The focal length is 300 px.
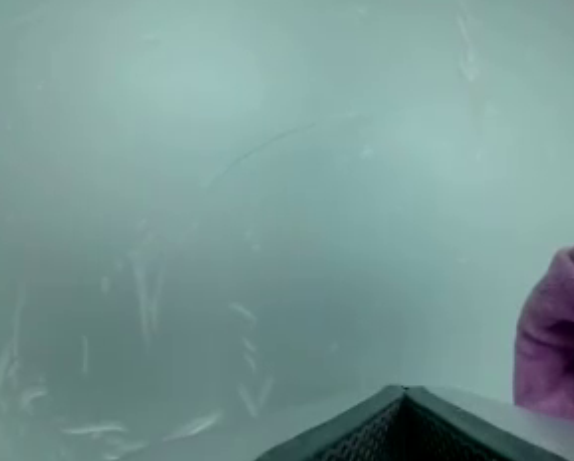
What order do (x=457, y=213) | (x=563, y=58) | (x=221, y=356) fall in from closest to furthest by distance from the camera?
(x=221, y=356)
(x=457, y=213)
(x=563, y=58)

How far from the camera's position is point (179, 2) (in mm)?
312

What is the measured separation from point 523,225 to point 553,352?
26.5 centimetres

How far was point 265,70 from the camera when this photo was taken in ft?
0.996

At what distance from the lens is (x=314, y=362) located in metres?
0.263

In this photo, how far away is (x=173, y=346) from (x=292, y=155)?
0.663 feet

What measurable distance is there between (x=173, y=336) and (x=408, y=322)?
217 millimetres

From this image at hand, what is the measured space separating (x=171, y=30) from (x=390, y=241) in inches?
12.76

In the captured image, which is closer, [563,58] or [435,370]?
[435,370]

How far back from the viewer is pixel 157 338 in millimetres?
262

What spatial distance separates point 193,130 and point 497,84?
388 mm

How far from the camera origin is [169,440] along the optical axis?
9.80 inches

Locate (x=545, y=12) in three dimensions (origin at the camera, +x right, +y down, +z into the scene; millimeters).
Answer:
(459, -451, 367)

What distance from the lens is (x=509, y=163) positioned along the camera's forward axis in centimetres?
30.7

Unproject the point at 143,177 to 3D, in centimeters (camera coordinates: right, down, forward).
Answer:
(-13.2, -4.7, 28.2)

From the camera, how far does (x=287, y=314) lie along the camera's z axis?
26.9 centimetres

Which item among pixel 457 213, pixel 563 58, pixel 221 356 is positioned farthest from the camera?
pixel 563 58

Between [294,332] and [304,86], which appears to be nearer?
[294,332]

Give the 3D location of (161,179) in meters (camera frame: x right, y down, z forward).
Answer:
(-0.115, -0.045, 0.282)

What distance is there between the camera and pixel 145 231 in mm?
275

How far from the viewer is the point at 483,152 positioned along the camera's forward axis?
1.005ft

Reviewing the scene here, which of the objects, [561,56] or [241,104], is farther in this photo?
[561,56]

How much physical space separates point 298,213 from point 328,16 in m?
0.243
